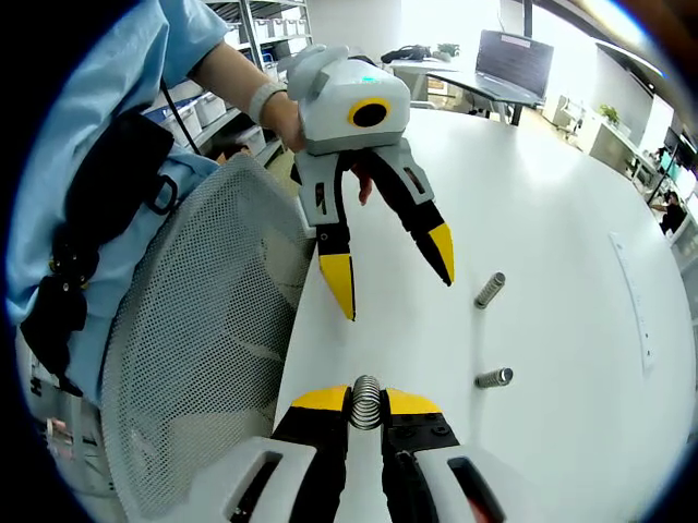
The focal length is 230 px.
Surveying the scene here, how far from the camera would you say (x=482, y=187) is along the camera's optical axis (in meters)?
0.335

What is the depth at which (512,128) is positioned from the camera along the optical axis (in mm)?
484

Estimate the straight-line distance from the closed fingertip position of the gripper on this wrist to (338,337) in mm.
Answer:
113

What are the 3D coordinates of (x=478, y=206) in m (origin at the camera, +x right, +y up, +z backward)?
(0.184, 0.108, -0.313)

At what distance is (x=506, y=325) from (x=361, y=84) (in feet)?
0.862

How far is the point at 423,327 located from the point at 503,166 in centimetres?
38.8

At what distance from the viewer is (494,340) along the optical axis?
21.3 cm

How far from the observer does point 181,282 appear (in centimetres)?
17.7

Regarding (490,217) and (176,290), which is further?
(490,217)

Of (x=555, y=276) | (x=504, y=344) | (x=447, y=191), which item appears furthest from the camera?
(x=447, y=191)

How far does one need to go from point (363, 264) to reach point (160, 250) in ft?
0.746

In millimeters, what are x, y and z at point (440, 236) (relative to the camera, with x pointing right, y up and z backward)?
(65, 32, -177)

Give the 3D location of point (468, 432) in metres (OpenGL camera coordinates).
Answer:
(0.106, -0.152, -0.169)

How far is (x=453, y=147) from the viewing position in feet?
1.340

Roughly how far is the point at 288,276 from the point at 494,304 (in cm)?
25.8

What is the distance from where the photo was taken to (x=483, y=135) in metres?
0.443

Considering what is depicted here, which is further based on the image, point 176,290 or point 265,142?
point 265,142

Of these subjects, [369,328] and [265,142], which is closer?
[369,328]

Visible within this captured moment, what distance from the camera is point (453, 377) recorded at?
201 mm

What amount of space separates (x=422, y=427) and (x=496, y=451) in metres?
0.186

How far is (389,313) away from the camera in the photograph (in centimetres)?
24.3

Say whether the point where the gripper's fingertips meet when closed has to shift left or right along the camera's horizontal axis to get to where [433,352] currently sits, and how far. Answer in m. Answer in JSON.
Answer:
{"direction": "right", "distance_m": 0.071}

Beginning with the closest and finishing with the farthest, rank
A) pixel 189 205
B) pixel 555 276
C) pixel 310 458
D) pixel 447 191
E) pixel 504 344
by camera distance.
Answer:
1. pixel 310 458
2. pixel 189 205
3. pixel 504 344
4. pixel 555 276
5. pixel 447 191

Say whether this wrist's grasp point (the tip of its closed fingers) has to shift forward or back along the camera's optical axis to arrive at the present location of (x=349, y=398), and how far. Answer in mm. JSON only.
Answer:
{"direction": "back", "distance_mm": 27}

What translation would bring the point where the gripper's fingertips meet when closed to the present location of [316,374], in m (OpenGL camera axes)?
(-0.047, -0.037, -0.091)

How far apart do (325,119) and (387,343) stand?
0.671 feet

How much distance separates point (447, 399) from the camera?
190 mm
